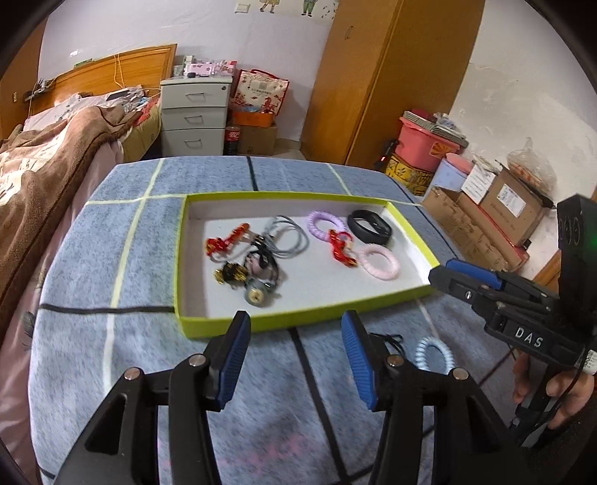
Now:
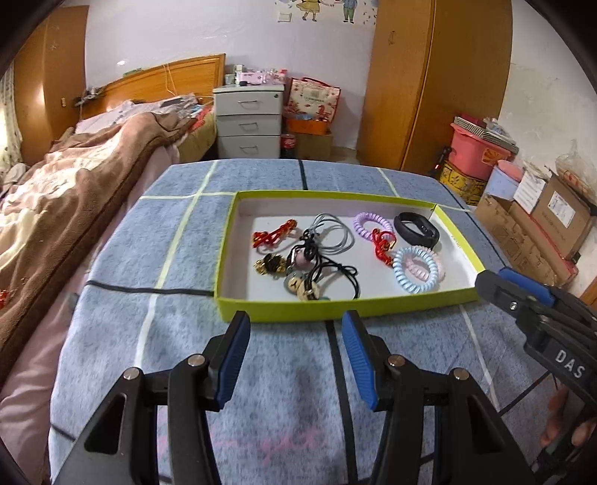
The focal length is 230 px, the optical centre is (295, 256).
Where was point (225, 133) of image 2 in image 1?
[170, 126]
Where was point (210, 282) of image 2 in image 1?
[167, 296]
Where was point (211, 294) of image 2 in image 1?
[170, 309]
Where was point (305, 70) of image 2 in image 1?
[255, 62]
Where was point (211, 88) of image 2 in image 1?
[159, 80]
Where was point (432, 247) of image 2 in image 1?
[385, 244]
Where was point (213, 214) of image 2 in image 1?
[161, 220]
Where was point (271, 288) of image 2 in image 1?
[232, 300]
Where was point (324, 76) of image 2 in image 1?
[273, 68]
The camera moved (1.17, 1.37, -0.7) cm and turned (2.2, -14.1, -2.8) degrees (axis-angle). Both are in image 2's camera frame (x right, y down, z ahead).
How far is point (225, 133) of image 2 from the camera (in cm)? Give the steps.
In image 1: (170, 126)
Lens distortion: too large to triangulate
Depth ≈ 116.8 cm
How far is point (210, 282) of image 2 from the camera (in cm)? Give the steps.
In image 1: (167, 296)
Lens distortion: too large to triangulate
Depth ≈ 20.1 cm
